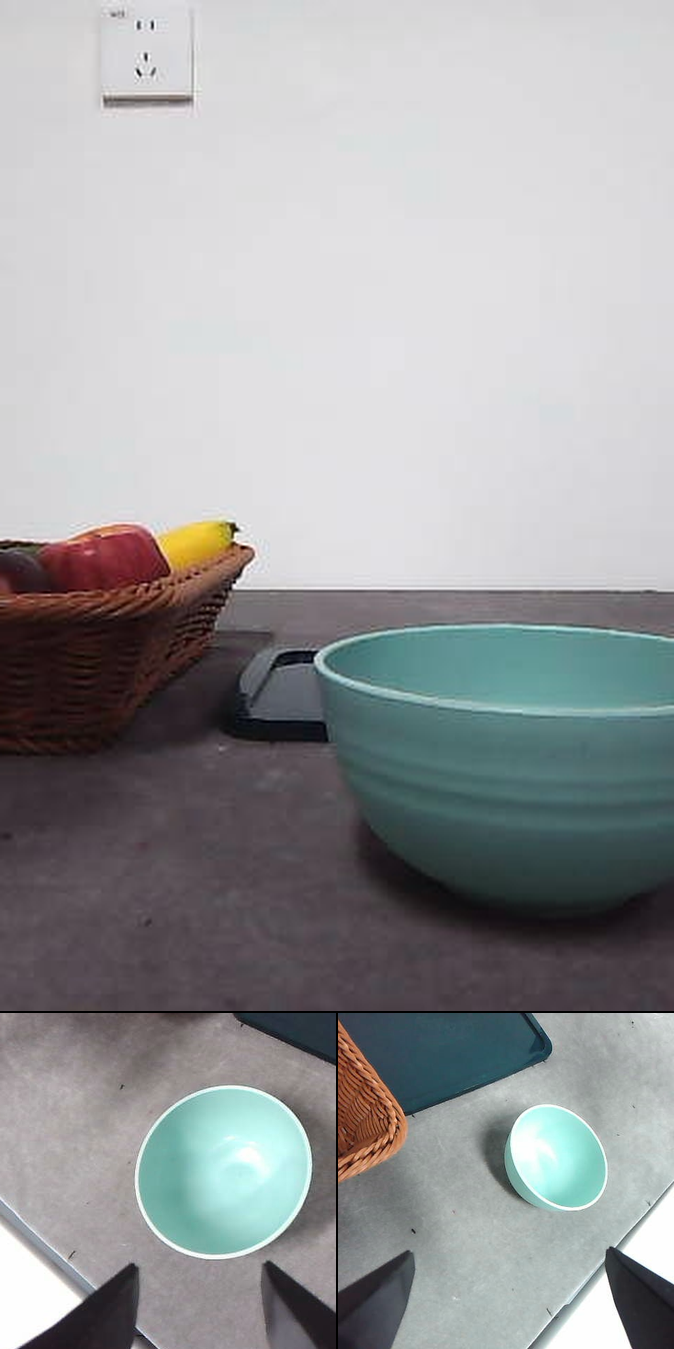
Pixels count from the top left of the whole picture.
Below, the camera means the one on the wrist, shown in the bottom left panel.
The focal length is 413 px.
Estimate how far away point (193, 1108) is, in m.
0.310
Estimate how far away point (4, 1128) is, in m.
0.420
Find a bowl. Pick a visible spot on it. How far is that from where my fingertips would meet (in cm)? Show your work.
Where the fingertips would meet: pixel (201, 1276), depth: about 12.3 cm
Bowl: pixel (223, 1172), depth: about 32.9 cm
Ahead = object depth - fingertip depth = 32.9 - 12.3 = 20.6 cm
Right of the fingertips: about 1.9 cm
Down from the fingertips: about -3.4 cm
Total distance = sqrt(ahead^2 + right^2 + down^2) = sqrt(20.6^2 + 1.9^2 + (-3.4)^2) = 21.0 cm
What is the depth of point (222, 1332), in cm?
29.5
